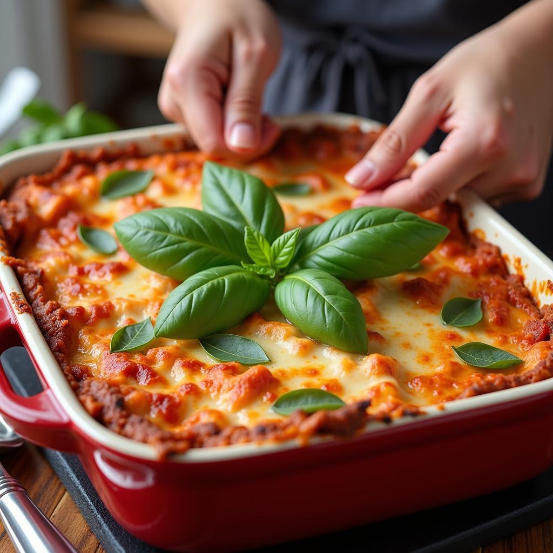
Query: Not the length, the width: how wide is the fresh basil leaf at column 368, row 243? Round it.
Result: Around 0.03 m across.
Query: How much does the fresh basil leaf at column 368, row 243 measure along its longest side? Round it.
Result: 0.07 m, roughly.
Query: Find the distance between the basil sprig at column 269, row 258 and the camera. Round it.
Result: I'd estimate 0.49 m.
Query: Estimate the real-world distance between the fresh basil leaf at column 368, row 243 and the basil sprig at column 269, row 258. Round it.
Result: roughly 0.04 m
